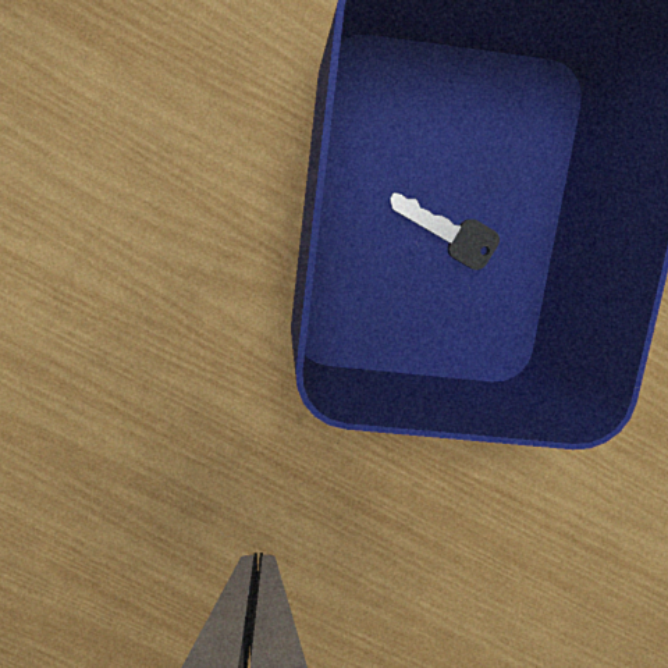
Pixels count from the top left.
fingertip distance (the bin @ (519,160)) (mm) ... 193
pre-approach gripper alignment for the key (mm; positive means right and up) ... 79, 80
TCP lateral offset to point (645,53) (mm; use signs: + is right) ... 129
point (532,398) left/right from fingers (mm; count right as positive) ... 107
